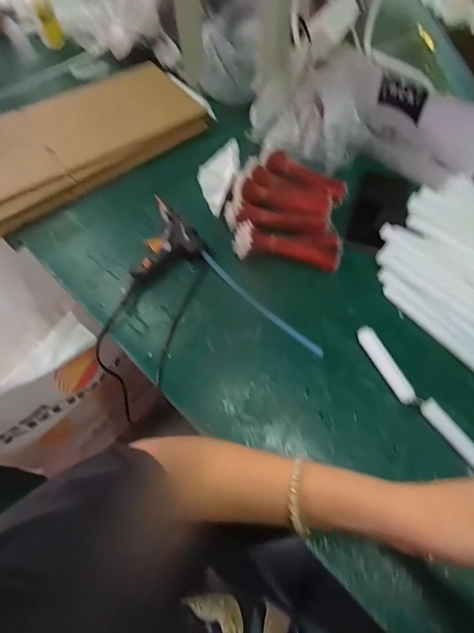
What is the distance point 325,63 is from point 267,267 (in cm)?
31.1

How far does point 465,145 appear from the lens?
1.469 ft

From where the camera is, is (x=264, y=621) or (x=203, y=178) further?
(x=203, y=178)

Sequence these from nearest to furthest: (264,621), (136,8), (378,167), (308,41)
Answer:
(264,621)
(308,41)
(378,167)
(136,8)

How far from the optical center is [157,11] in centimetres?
67.4

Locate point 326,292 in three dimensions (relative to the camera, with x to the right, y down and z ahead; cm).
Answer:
(11.6, -3.1, 44.8)

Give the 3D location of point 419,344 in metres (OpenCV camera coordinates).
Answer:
(0.221, 0.034, 0.419)

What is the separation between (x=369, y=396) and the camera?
392 mm

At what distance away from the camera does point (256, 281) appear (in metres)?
0.462

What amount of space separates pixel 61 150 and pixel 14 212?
12.7 centimetres

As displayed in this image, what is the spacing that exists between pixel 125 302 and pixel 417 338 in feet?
1.193

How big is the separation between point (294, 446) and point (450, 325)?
24.4 centimetres

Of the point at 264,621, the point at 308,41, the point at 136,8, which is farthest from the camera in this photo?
the point at 136,8

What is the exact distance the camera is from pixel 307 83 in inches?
19.72

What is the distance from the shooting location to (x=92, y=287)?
1.545 feet

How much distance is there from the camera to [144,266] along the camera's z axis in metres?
0.463

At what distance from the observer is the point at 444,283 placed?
1.456 feet

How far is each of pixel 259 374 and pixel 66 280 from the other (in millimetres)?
283

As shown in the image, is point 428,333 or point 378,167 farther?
point 378,167

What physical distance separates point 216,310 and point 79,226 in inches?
9.78

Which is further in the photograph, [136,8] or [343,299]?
[136,8]

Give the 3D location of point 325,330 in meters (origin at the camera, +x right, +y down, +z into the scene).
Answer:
(0.109, 0.017, 0.431)

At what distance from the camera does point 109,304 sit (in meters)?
0.452
